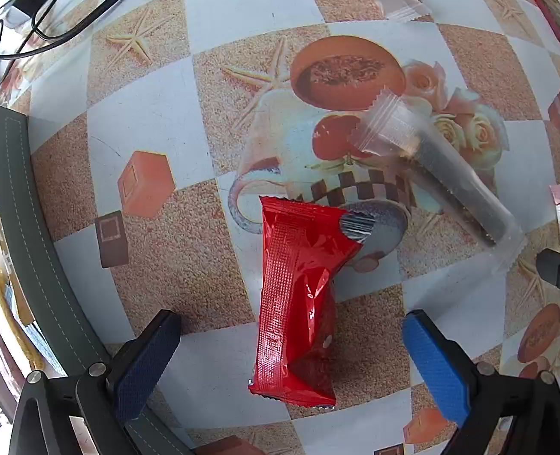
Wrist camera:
- From the point at [356, 348], how far is the point at [120, 334]?
[a] 57 millimeters
[b] 116 millimeters
- b
- Guess how far the point at [496, 174] is from the lens.
[a] 47 millimeters
[b] 90 millimeters
- b
- How far into the scene is the point at [471, 266], counting from the camera?
[a] 95 millimeters
[b] 59 millimeters
- a
- Tell me the distance from the viewpoint to the point at [110, 176].
[a] 163 millimeters
[b] 104 millimeters
- b
- Give me the range from the camera to the point at [356, 348].
[a] 102 millimeters
[b] 164 millimeters
- a
- What's the z-distance of the point at [453, 94] from the camera?
[a] 269 millimeters
[b] 51 millimeters
[c] 89 millimeters
[d] 154 millimeters
- c
- please estimate depth for the point at [120, 334]
[a] 169 millimeters
[b] 110 millimeters
- b
